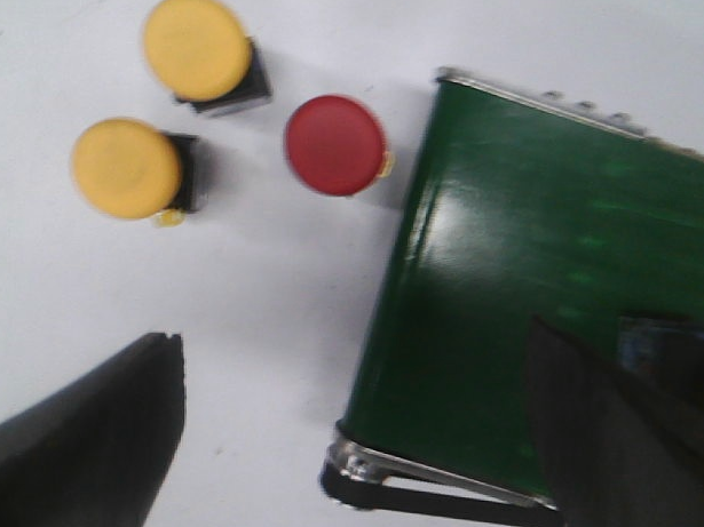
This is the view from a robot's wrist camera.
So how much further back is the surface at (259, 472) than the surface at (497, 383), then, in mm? 75 millimetres
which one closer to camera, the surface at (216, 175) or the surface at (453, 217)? The surface at (453, 217)
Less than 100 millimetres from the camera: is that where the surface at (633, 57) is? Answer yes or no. No
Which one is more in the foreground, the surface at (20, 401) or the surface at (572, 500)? The surface at (572, 500)
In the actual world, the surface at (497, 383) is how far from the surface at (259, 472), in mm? 144 millimetres
